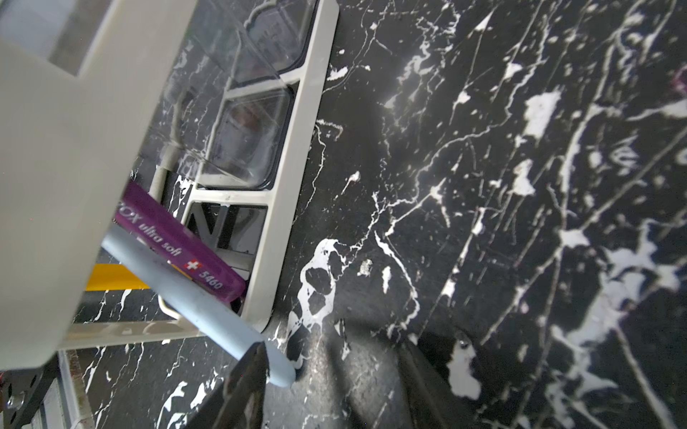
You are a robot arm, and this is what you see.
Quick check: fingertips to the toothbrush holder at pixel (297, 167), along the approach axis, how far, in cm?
Roughly 7.7 centimetres
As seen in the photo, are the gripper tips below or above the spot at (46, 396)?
Above
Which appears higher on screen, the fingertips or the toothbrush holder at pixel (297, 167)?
The toothbrush holder at pixel (297, 167)
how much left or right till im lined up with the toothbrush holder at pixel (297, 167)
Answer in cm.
2.2 centimetres left
